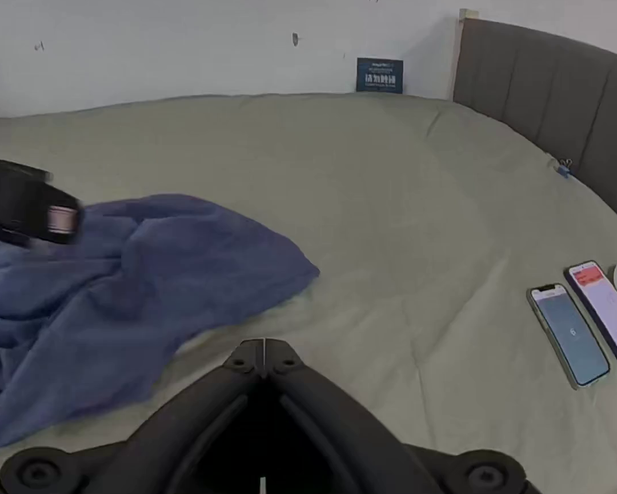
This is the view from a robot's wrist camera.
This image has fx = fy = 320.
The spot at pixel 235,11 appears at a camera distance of 831 millimeters.
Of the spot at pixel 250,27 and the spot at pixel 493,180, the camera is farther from the spot at pixel 250,27.
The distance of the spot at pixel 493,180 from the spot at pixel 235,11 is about 902 millimeters.
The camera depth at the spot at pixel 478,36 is 798 millimeters.
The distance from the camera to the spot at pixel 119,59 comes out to 855 millimeters.
